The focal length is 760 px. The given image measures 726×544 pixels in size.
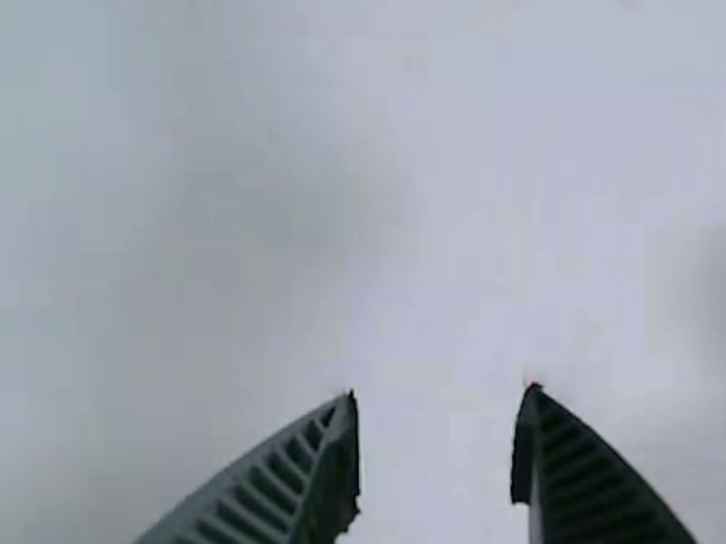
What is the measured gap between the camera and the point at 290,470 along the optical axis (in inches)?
4.28

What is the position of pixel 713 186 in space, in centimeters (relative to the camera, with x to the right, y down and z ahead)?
(10.6, -2.6, 22.9)

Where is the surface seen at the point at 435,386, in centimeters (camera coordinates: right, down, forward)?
(2.2, 3.5, 23.1)

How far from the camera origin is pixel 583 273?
0.230 meters

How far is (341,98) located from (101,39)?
8.8cm

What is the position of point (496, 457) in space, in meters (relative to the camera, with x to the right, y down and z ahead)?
(0.039, 0.054, 0.224)

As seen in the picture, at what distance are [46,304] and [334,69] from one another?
4.81 inches

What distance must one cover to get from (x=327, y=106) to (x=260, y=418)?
0.103 metres

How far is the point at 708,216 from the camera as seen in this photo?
0.746 ft

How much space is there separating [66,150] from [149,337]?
0.235 ft

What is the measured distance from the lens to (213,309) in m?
0.246

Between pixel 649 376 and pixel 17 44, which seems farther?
pixel 17 44

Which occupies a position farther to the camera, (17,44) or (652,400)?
(17,44)

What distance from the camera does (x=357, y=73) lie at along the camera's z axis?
253mm

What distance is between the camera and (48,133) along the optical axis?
0.873 feet

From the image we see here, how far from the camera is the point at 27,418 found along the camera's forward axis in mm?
250

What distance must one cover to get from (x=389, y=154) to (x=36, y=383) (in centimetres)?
13.6

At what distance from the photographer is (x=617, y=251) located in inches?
9.04

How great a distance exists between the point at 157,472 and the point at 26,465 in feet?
0.145

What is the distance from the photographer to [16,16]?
10.85 inches
